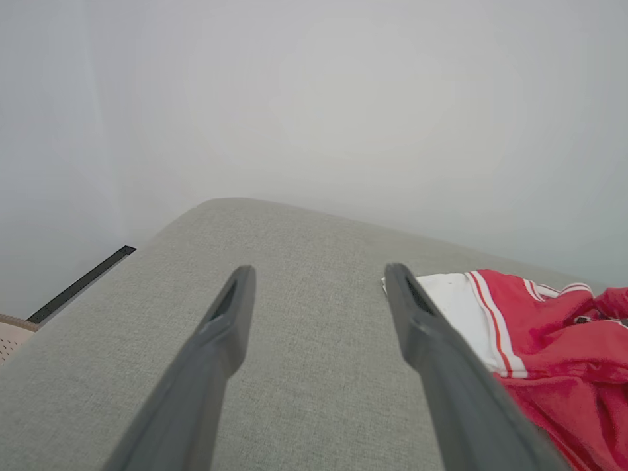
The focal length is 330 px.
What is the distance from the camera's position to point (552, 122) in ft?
1.613

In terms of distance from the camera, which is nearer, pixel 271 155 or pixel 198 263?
pixel 198 263

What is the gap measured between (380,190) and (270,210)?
0.235m

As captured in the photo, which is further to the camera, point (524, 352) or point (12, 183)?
point (12, 183)

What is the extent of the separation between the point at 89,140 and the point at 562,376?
79.0 centimetres

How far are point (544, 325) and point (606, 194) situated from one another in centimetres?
42.8

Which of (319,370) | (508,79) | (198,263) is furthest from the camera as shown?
(508,79)

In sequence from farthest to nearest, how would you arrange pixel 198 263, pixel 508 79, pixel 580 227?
pixel 580 227 > pixel 508 79 > pixel 198 263

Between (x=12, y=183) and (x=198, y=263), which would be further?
(x=12, y=183)

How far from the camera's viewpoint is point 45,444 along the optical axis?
0.665 ft

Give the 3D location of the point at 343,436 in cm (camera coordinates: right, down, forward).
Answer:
(2.1, 14.1, 23.0)

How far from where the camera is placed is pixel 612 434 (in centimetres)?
20.9

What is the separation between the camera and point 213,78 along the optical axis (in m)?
0.540

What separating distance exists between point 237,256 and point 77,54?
0.486m

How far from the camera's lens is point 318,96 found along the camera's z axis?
0.527m

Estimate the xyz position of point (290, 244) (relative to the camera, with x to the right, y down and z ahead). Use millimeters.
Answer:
(-29, 10, 401)

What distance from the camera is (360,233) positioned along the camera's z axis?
43.5cm

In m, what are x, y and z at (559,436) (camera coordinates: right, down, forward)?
(0.174, 0.144, 0.223)

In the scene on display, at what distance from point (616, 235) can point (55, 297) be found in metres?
1.138

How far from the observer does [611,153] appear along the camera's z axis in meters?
0.501

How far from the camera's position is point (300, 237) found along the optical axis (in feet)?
1.372

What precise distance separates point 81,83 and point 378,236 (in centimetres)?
58.0

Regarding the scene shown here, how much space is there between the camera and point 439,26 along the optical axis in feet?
1.449
